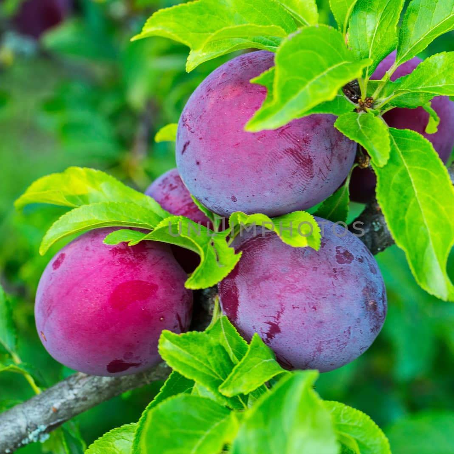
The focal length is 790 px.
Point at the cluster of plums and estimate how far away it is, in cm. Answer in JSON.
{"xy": [267, 275], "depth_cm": 21.2}
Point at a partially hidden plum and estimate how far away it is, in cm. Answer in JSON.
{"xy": [260, 154], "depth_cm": 20.8}
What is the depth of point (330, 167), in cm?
21.2
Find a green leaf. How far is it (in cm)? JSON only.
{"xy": [421, 209], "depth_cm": 20.0}
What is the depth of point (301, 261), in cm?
21.2
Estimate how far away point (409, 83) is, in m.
0.211
